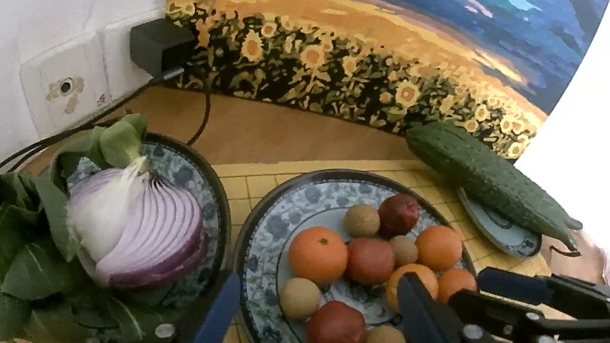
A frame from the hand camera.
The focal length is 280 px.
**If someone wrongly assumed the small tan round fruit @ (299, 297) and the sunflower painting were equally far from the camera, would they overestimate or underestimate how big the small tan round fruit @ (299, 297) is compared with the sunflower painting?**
Overestimate.

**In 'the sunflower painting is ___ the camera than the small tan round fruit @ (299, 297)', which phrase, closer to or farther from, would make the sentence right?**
Farther from.

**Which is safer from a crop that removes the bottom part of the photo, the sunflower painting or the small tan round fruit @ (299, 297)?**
The sunflower painting.

